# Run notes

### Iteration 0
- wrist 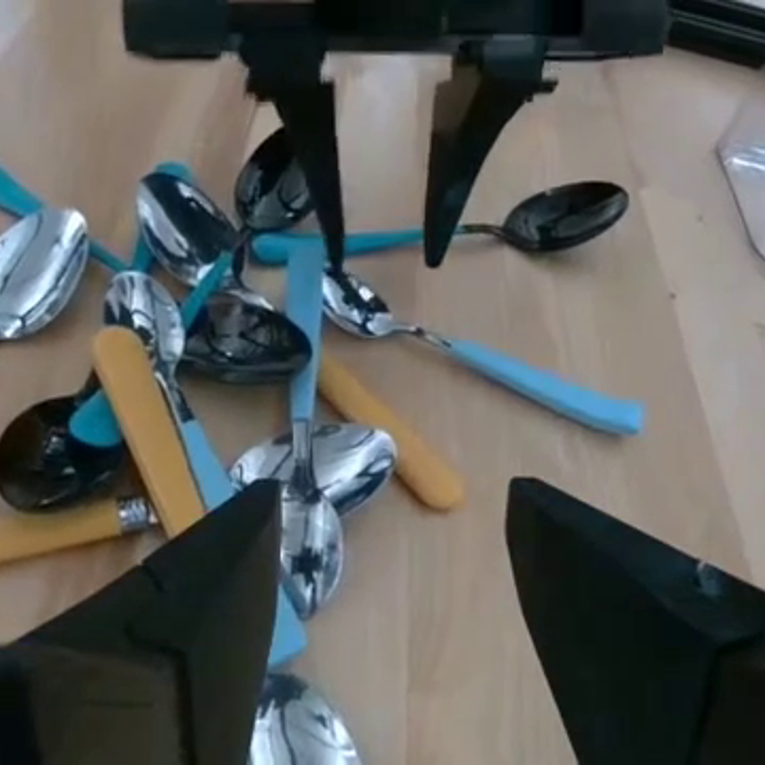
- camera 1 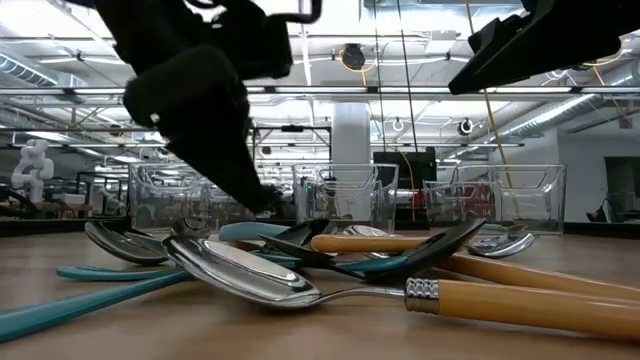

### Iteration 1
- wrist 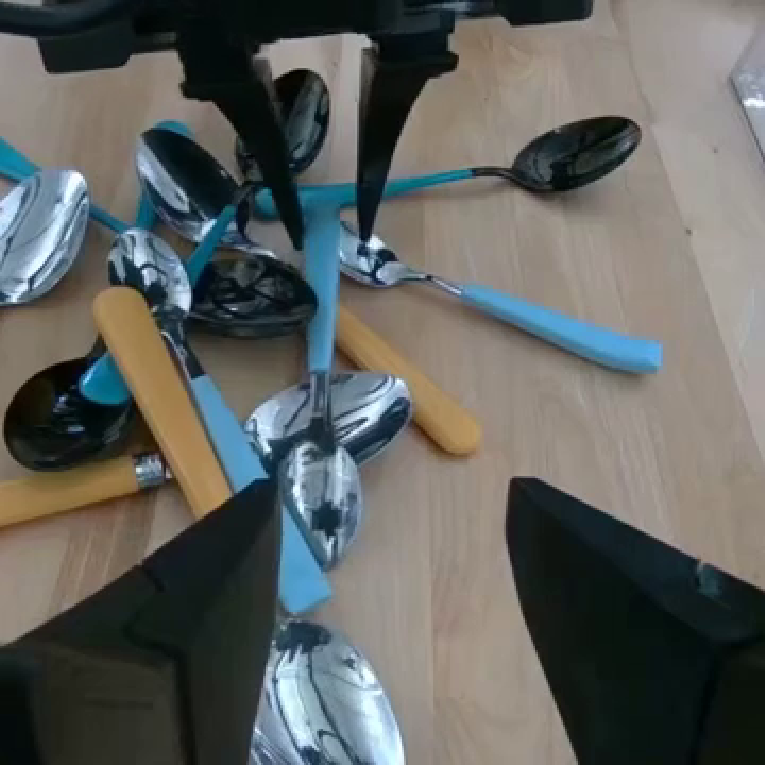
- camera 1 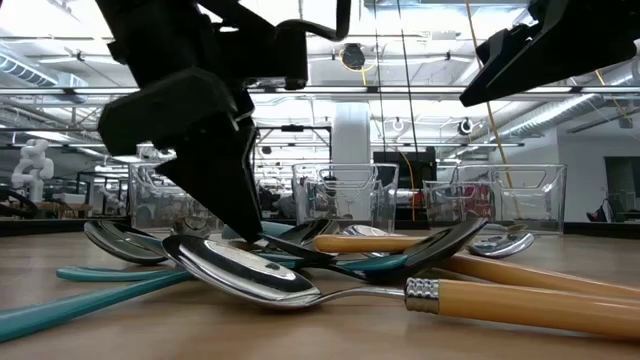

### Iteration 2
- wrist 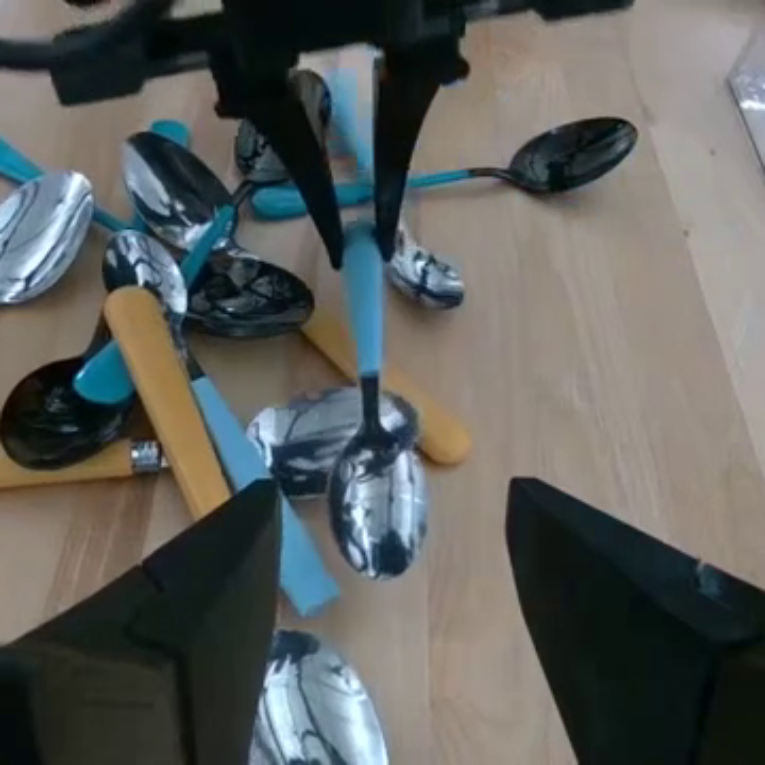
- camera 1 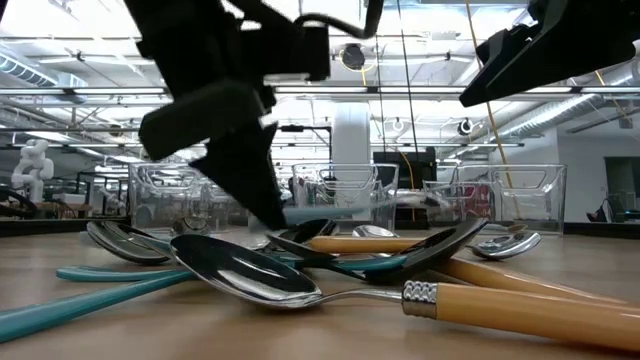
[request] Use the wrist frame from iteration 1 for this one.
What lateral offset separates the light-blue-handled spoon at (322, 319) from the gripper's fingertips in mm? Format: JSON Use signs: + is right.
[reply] {"right_mm": -12}
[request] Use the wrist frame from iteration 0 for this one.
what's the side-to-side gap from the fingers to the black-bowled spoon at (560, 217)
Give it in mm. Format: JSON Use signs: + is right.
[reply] {"right_mm": 109}
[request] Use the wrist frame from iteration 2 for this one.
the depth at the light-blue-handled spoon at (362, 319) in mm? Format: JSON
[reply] {"value_mm": 238}
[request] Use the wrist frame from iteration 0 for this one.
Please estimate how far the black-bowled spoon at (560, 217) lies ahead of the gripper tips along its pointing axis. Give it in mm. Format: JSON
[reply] {"value_mm": 265}
